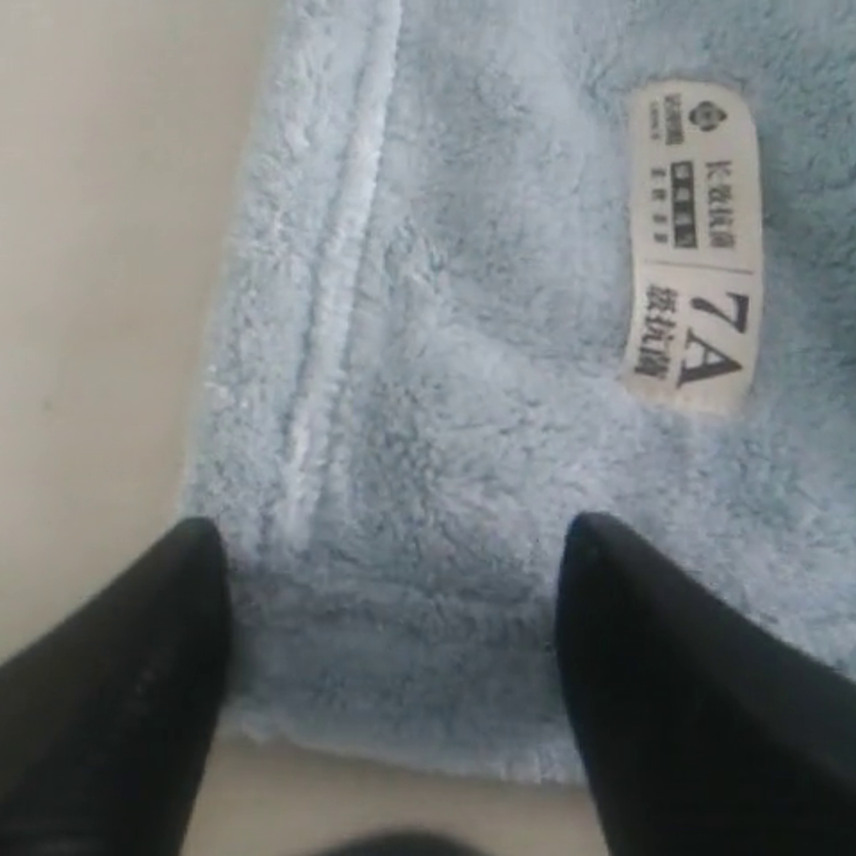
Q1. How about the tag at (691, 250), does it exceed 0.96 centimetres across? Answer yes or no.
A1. yes

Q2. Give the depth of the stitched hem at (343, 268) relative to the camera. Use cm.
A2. 13.8 centimetres

